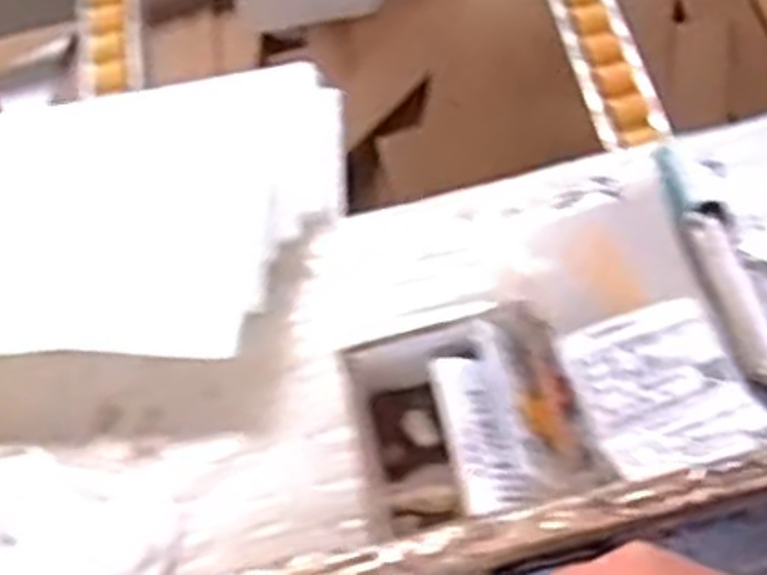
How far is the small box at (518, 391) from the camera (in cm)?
57.2
